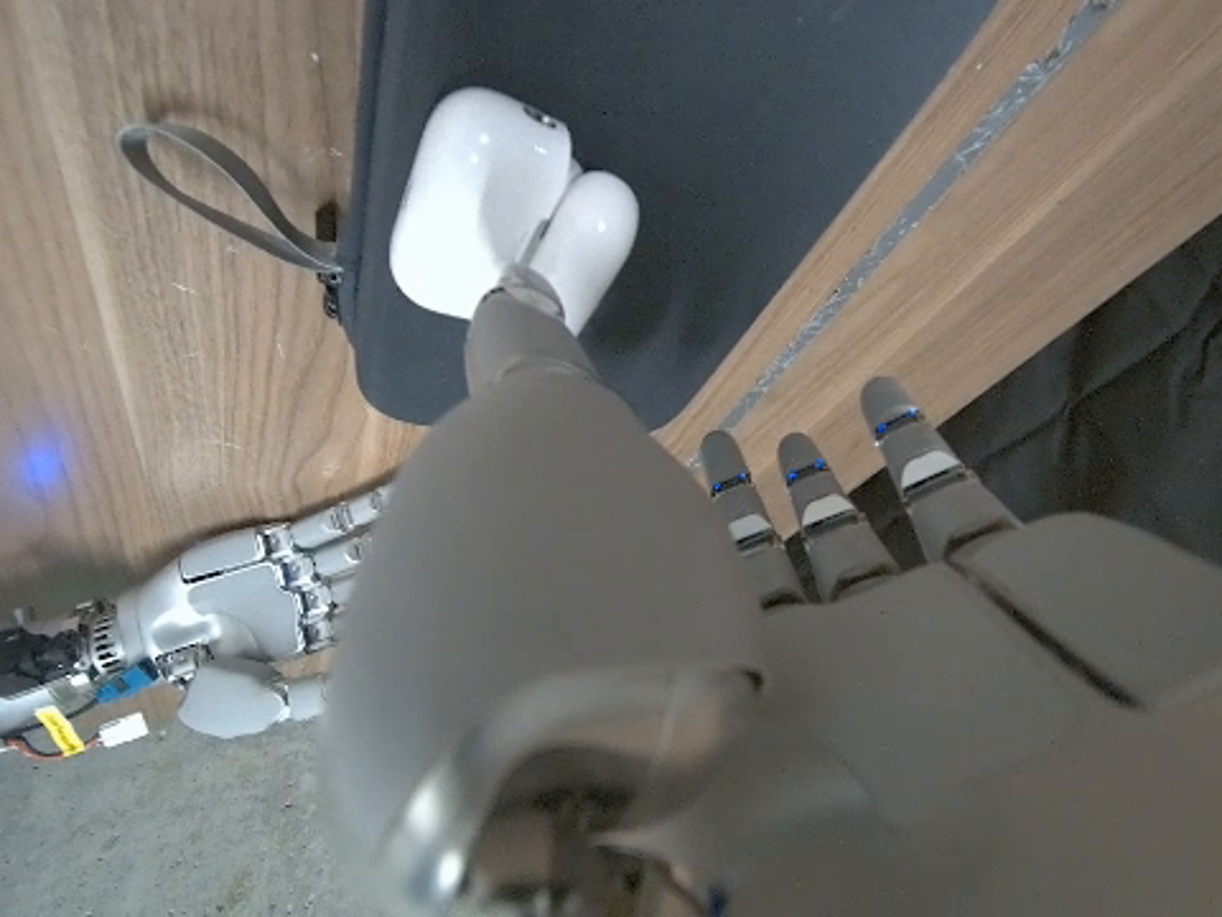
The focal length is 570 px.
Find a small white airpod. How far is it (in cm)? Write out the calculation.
Position in the image: (502, 207)
Opposite edges: (410, 183), (627, 255)
Size in pixels = √((627 − 410)² + (255 − 183)²) = 229 px
Actual size ≈ 5.6 cm
Depth = focal length × actual size ÷ size in pixels = 570 × 5.6 ÷ 229 = 13.9 cm
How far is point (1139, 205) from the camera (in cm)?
37.1
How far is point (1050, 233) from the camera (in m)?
0.370
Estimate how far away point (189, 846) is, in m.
0.686
